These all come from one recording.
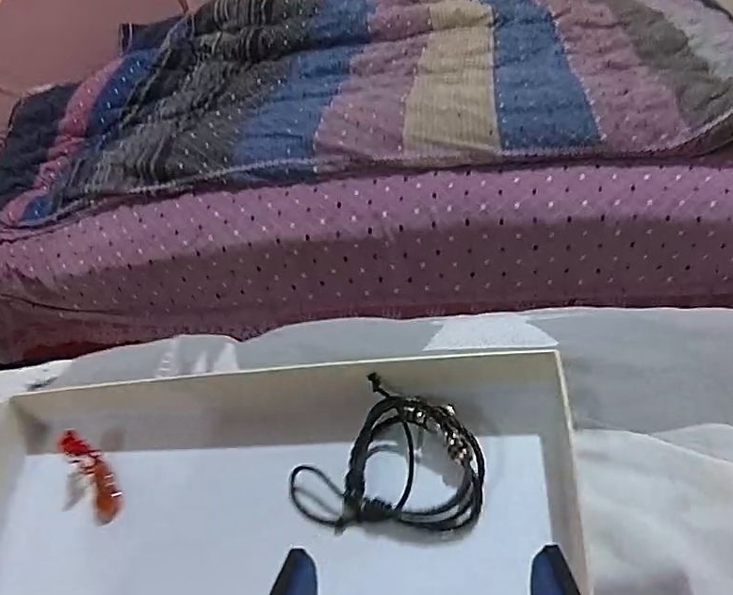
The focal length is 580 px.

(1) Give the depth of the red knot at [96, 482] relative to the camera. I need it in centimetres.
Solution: 28.8 cm
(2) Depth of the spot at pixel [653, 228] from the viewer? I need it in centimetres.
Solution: 82.5 cm
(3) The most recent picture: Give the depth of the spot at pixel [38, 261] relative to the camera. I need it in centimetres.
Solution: 111.7 cm
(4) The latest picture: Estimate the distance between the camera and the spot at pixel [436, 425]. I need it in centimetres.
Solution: 26.7 cm
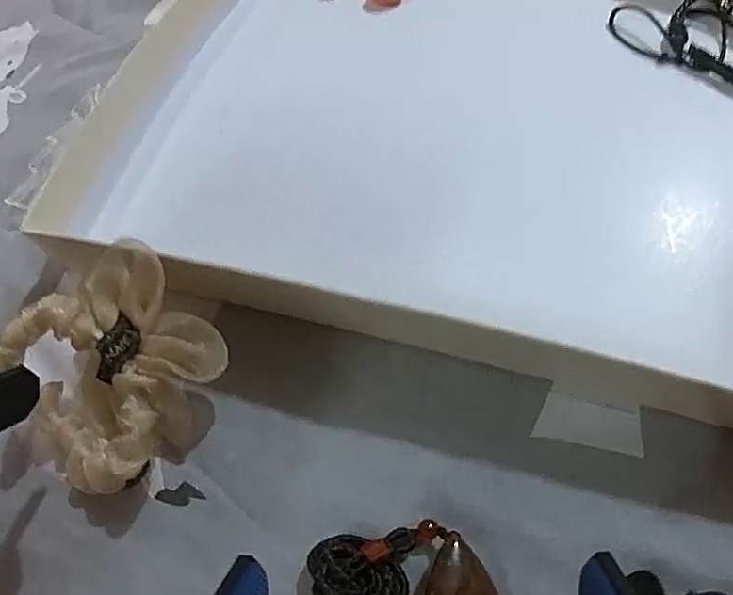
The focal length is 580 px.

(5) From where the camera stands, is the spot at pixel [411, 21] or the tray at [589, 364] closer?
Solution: The tray at [589, 364]
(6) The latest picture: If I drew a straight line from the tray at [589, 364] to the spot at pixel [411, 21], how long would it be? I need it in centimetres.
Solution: 19.4 cm
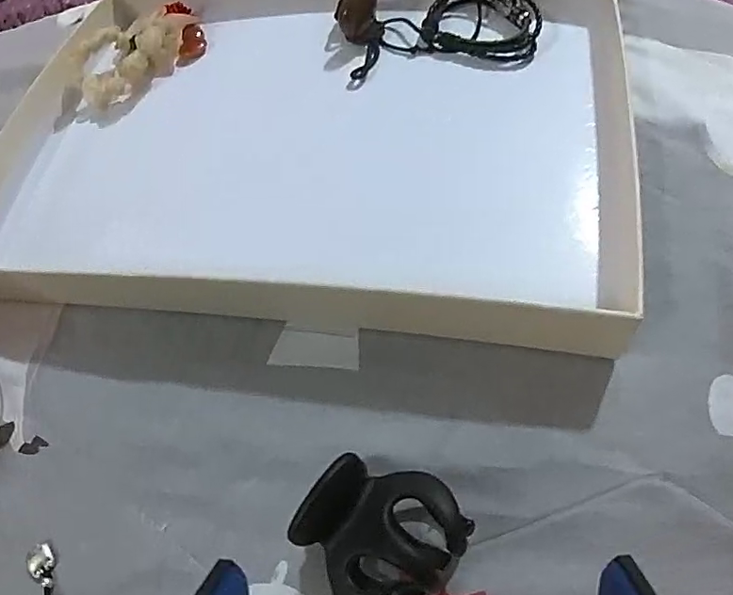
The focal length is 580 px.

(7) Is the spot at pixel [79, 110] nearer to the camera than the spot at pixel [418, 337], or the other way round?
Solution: The spot at pixel [418, 337]
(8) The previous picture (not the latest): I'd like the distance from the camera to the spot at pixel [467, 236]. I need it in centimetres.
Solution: 20.2 cm
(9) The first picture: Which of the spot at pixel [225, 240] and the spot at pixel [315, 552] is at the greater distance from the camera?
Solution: The spot at pixel [225, 240]
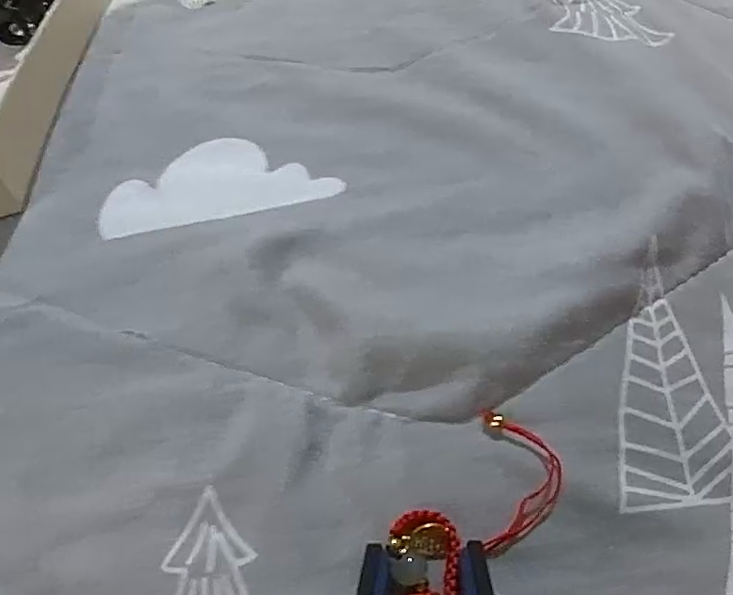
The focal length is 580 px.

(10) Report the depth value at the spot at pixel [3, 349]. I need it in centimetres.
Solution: 16.4 cm
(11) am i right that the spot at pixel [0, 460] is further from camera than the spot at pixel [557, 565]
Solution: Yes
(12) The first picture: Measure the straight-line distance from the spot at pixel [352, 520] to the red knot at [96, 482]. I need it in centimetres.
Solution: 15.0 cm
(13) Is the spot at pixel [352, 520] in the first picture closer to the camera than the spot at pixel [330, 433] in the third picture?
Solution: No
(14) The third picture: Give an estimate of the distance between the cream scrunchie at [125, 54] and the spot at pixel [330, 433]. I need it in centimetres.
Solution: 28.5 cm
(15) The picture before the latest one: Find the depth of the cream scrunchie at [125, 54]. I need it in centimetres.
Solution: 33.1 cm
